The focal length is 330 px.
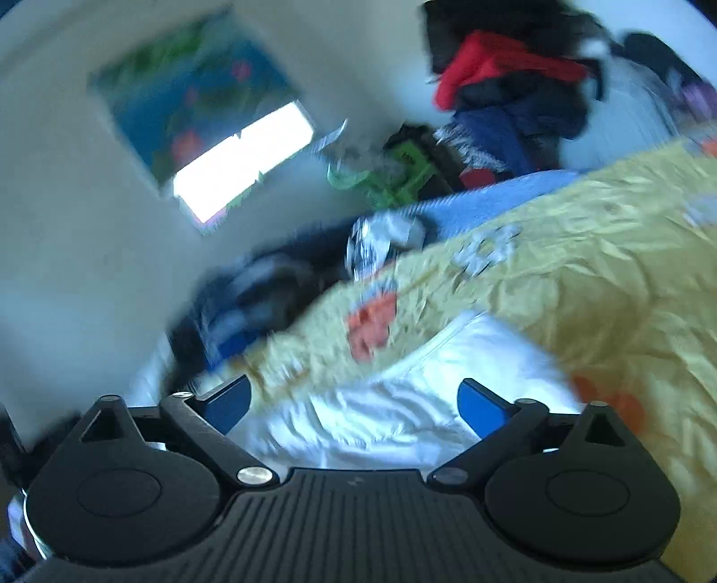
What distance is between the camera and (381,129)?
2.417m

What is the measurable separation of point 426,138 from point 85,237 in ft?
7.687

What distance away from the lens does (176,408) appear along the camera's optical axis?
0.076 m

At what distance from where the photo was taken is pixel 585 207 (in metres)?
0.327

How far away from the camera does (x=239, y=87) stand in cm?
188.9

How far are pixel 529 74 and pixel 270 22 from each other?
2.171 metres

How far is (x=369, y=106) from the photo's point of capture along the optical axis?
7.733ft

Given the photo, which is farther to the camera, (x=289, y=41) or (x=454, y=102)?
(x=289, y=41)

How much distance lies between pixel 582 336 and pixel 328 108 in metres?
2.497

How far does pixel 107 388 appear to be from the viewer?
1612mm

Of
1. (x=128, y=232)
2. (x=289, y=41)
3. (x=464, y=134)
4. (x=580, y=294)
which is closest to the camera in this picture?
(x=580, y=294)

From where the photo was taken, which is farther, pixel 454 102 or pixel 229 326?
pixel 454 102

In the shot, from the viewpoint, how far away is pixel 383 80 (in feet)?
6.969

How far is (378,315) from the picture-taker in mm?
467

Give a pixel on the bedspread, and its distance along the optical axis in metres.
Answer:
[583, 278], 0.262 metres

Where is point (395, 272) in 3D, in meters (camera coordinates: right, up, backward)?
(0.061, 0.045, -0.542)

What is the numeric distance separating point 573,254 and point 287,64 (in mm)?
2556

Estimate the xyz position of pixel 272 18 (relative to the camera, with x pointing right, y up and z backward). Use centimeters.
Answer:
(-68.9, 227.1, -191.3)
